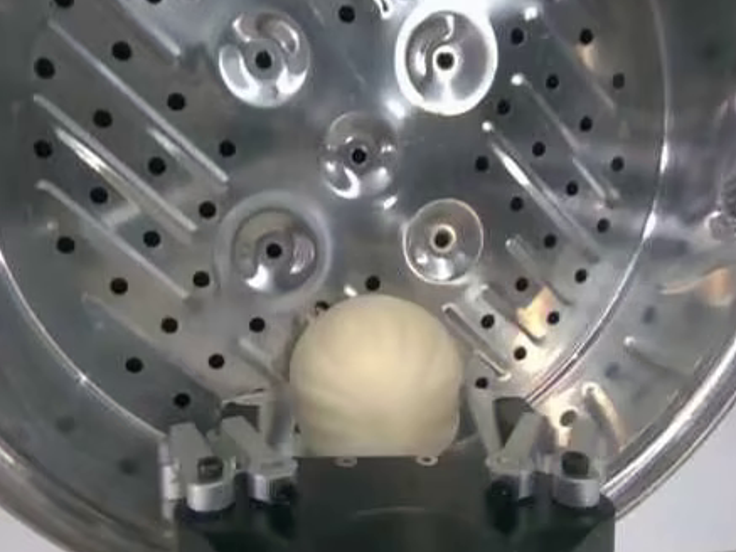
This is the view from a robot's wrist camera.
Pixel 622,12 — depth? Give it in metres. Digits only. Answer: 0.24
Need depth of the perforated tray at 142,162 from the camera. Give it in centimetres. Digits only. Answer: 21
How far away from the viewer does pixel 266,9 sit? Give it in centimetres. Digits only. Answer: 21
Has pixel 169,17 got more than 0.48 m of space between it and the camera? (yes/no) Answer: no
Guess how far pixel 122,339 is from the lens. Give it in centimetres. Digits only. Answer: 22
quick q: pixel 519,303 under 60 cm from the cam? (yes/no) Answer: yes
